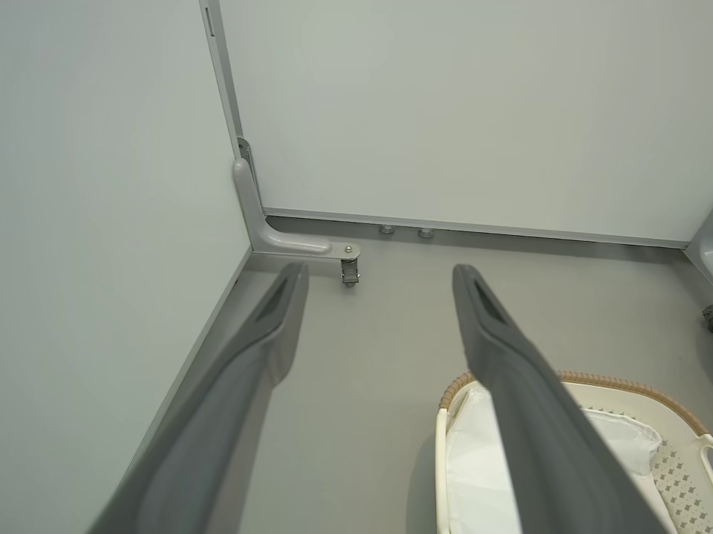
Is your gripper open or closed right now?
It is open.

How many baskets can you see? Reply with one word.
One

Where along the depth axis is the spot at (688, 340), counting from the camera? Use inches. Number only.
25.0

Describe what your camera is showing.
Two grey gripper fingers reach over a grey floor, with a cream basket with a tan rim and white material inside at the lower right, and pale panels on metal frames with a caster behind.

